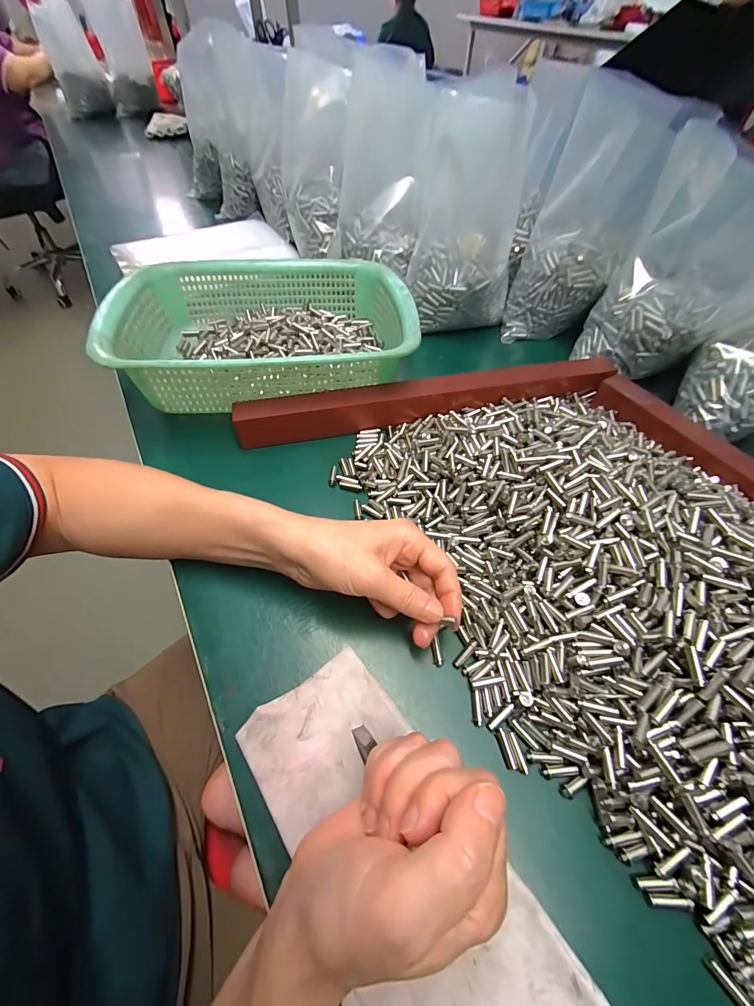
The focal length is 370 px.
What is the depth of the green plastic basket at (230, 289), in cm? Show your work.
Edge pixels: (88, 337), (422, 337)
True size ≈ 36.5 cm
Size in pixels = 422 - 88 = 334 px
Distance from the camera = focal length × true size / size in pixels = 370 × 36.5 / 334 = 40.4 cm
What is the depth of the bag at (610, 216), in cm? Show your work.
Edge pixels: (643, 81), (543, 339)
True size ≈ 31.4 cm
Size in pixels = √((643 - 543)² + (339 - 81)²) = 277 px
Distance from the camera = focal length × true size / size in pixels = 370 × 31.4 / 277 = 41.9 cm
